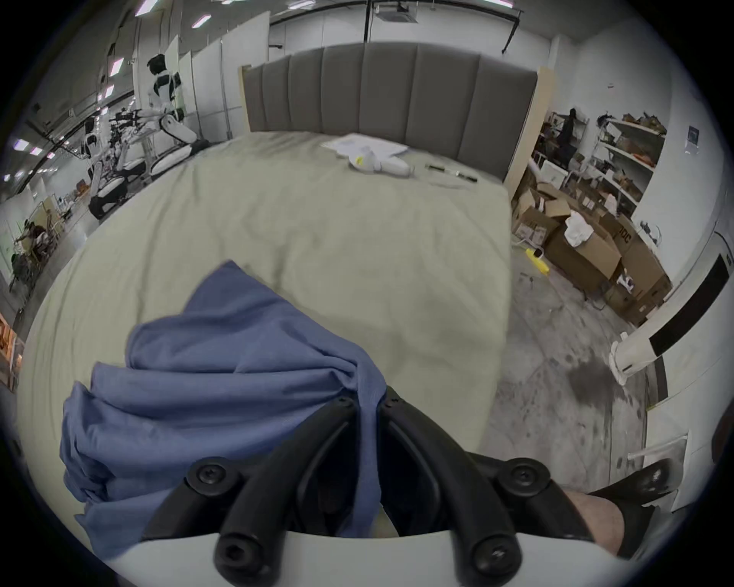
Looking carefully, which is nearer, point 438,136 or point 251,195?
point 251,195

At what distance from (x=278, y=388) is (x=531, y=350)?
1067 mm

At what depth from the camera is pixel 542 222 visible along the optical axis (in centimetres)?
104.9

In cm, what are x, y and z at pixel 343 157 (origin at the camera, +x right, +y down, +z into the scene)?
(-5.8, -32.7, 44.9)

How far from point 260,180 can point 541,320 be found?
1277mm

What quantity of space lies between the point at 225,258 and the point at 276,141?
1.990 ft

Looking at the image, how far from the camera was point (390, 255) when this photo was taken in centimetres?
24.2

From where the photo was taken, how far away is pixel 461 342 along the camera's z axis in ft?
0.591

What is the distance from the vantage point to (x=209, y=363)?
119 millimetres

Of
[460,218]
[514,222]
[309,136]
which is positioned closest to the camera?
[460,218]

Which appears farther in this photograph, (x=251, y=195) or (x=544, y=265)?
(x=544, y=265)

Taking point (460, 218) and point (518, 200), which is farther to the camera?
point (518, 200)

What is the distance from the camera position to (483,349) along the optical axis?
6.93 inches

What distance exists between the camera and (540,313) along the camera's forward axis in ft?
2.963

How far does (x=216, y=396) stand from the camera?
10.3 centimetres

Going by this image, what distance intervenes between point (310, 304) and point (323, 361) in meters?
0.081

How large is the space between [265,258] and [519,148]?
644 millimetres

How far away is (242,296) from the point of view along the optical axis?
0.513ft

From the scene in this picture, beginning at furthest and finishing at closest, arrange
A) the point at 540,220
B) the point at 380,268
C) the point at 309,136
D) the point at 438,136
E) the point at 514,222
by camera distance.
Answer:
the point at 514,222 > the point at 540,220 > the point at 309,136 > the point at 438,136 > the point at 380,268

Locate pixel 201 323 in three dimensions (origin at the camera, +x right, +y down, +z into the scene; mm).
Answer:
(-130, 22, 137)

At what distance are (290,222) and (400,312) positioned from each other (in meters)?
0.193

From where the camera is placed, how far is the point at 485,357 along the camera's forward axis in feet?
0.563

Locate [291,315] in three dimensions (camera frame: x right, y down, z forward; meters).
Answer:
(-0.055, 0.015, 0.151)
